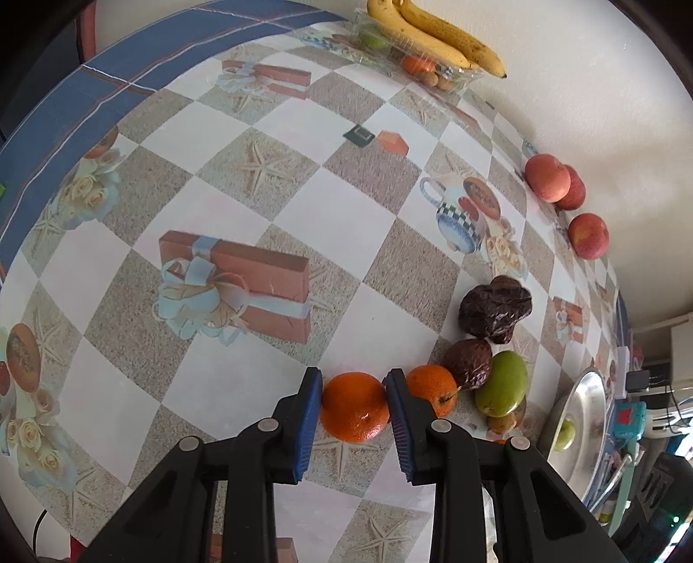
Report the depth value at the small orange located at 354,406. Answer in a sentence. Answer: Seen from the camera, the small orange located at 354,406 lies at a depth of 11.1 centimeters.
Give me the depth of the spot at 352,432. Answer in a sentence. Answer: The distance from the camera to the spot at 352,432 is 11.1 centimeters.
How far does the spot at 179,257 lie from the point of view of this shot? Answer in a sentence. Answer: The distance from the camera to the spot at 179,257 is 12.2 centimeters.
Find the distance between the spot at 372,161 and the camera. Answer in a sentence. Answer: From the viewpoint of this photo, the spot at 372,161 is 18.2 centimeters away.
